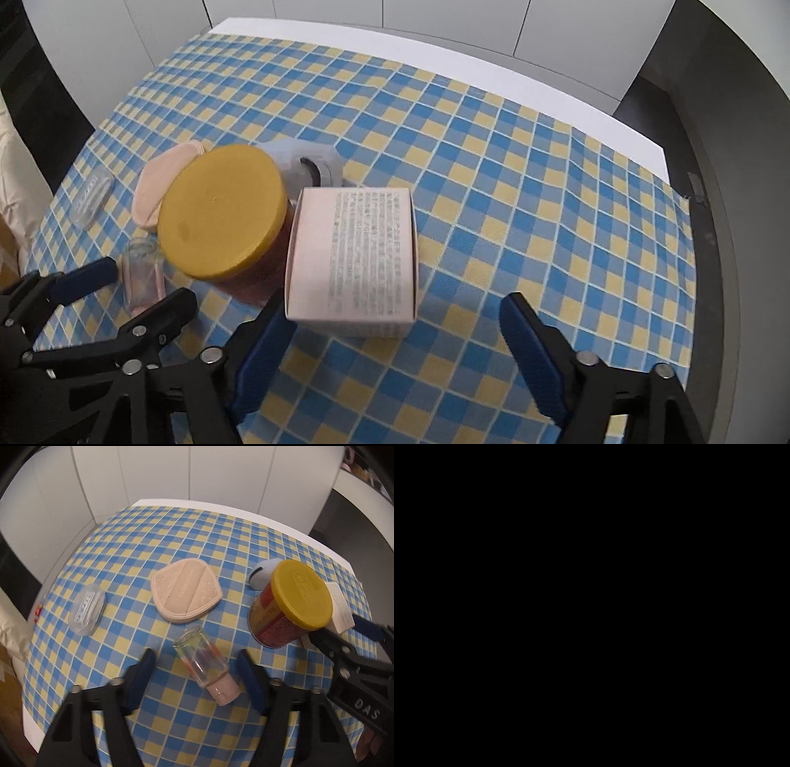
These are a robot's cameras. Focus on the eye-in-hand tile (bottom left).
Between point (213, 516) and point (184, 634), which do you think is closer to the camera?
point (184, 634)

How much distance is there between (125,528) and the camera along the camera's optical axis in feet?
0.664

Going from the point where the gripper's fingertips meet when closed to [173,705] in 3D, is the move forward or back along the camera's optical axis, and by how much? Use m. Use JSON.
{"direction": "back", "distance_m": 0.025}

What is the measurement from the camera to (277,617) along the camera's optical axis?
0.297 ft

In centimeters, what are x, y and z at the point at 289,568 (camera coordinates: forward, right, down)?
(9.0, 6.7, -3.2)

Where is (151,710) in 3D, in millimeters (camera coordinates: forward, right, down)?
(102, -37, 80)

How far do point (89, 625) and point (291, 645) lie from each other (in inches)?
7.94

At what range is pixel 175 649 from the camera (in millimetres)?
115

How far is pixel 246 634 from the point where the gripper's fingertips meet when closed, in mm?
49

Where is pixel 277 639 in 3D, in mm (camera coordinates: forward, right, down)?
(108, 65, 21)

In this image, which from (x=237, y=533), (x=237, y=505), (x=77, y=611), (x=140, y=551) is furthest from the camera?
(x=237, y=505)

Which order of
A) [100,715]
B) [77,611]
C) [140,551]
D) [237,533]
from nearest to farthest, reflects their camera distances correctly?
1. [100,715]
2. [77,611]
3. [140,551]
4. [237,533]

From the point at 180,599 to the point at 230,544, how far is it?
116 millimetres

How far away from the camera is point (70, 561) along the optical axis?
0.571 ft

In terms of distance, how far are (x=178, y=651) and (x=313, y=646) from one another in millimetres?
140

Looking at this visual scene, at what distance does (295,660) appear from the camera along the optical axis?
0.122m

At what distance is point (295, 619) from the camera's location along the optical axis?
77 mm

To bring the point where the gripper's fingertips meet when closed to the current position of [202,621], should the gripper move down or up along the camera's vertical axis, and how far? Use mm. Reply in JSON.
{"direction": "up", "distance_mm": 27}

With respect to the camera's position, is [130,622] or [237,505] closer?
[130,622]

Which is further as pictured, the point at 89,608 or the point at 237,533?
the point at 237,533

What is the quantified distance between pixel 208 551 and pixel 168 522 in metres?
0.093

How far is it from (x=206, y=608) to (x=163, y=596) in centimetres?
3.8

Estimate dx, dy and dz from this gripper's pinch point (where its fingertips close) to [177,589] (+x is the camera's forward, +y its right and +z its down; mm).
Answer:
(1, -16, -56)

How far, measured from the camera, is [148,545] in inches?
7.13

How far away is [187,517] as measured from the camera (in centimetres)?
21.3

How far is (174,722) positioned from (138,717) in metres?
0.031

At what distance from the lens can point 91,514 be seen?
89.1cm
